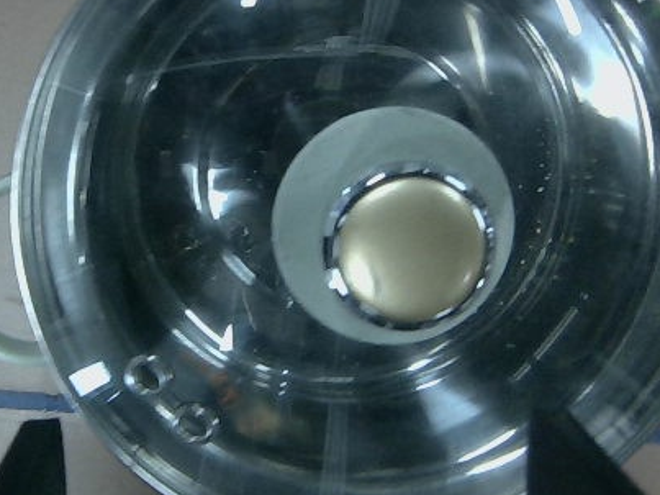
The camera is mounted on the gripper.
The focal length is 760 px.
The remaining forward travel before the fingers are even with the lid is 3.6 cm.
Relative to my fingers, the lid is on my right.
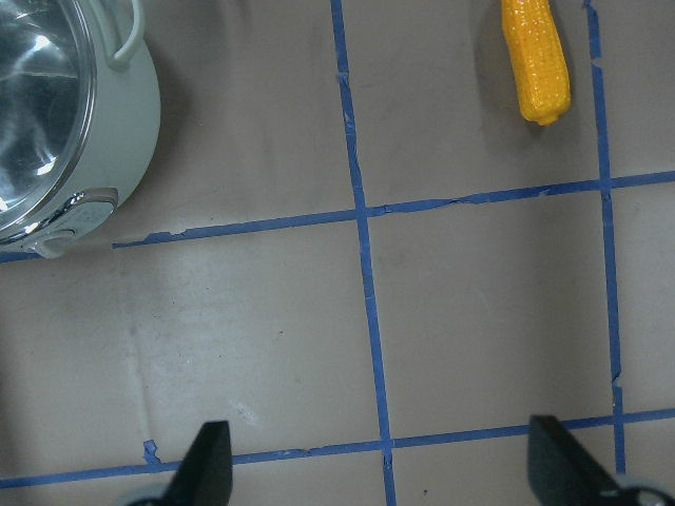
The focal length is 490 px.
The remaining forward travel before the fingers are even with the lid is 27.4 cm.
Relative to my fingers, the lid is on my left.
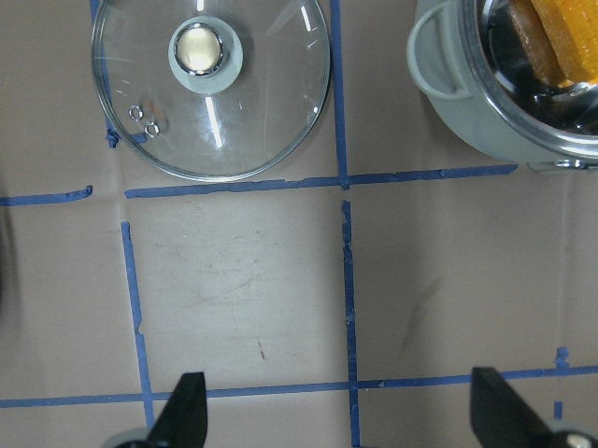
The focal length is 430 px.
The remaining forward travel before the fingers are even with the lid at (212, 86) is 28.3 cm.
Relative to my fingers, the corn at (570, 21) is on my right.
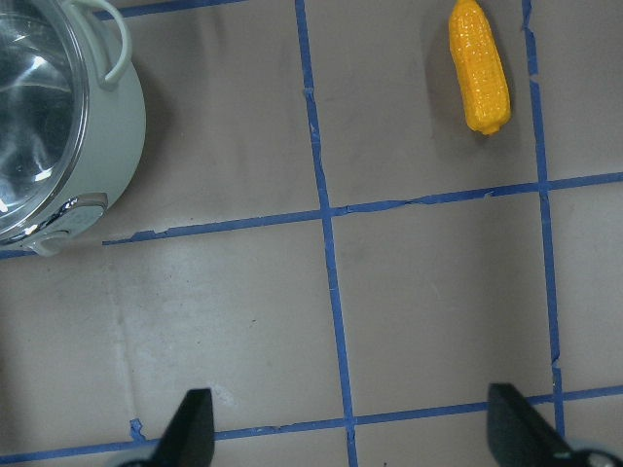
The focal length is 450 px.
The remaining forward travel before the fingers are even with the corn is 29.4 cm.
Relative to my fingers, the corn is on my right.
